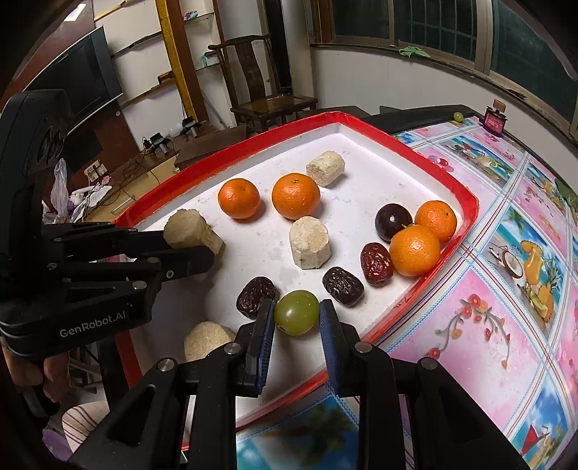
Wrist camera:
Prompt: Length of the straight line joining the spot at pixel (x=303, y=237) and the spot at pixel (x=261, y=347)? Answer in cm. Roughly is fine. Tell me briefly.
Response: They're about 8 cm apart.

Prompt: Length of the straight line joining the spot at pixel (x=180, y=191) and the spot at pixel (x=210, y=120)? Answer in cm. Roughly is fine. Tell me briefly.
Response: They're about 189 cm apart.

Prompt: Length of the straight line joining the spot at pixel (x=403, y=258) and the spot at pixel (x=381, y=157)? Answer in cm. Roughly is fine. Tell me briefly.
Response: They're about 15 cm apart.

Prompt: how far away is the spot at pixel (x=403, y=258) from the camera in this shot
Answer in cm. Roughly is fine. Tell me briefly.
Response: The depth is 13 cm.

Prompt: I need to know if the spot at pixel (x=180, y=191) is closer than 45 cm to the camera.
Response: yep

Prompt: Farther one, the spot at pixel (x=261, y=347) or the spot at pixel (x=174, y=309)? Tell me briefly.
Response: The spot at pixel (x=174, y=309), by depth.

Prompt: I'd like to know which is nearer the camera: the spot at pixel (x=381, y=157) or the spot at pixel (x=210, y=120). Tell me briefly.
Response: The spot at pixel (x=381, y=157) is closer to the camera.

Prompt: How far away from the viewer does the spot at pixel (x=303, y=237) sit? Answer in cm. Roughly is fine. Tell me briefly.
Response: It's about 14 cm away.

